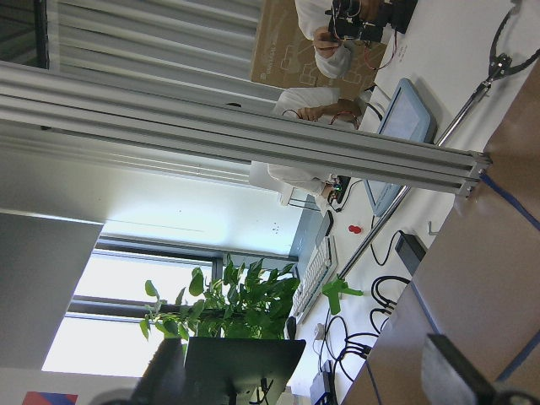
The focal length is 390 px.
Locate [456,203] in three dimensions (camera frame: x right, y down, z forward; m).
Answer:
(0.291, 0.002, 0.618)

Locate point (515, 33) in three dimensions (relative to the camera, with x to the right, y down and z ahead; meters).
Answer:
(0.407, -0.283, 0.650)

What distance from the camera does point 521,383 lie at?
0.462 metres

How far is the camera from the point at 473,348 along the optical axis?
1.785 feet

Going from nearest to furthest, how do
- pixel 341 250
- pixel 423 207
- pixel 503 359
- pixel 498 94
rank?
pixel 503 359
pixel 498 94
pixel 423 207
pixel 341 250

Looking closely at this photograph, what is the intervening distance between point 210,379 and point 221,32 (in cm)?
270.0

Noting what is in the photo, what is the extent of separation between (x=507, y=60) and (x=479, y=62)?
0.303 ft

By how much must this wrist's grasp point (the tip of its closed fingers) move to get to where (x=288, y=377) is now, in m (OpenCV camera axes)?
(0.036, 0.455, 0.989)

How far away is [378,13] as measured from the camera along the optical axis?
105.5 cm

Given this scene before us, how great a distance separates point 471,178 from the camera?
56.6 centimetres

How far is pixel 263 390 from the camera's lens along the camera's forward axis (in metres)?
1.169

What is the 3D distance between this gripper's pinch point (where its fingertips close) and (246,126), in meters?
0.376

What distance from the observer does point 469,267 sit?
1.884 feet

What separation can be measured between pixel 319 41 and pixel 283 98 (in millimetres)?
276

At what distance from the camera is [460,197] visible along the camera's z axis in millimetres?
610

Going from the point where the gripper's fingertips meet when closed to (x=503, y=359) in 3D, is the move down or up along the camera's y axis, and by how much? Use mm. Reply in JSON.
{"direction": "down", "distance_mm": 141}

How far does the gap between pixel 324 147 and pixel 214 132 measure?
145 millimetres

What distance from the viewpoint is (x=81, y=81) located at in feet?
1.513

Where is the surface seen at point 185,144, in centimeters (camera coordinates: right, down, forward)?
(-11.1, -7.4, 50.2)

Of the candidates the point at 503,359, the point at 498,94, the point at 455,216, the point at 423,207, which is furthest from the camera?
the point at 423,207

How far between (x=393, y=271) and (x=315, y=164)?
0.489 m

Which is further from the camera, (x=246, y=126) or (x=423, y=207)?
(x=423, y=207)

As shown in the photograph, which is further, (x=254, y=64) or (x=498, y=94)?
(x=254, y=64)

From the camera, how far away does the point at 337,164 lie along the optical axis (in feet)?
1.772

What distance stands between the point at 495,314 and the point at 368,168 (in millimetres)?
254

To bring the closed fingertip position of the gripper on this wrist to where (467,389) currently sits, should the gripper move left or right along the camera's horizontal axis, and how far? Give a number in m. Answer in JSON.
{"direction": "right", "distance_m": 0.044}
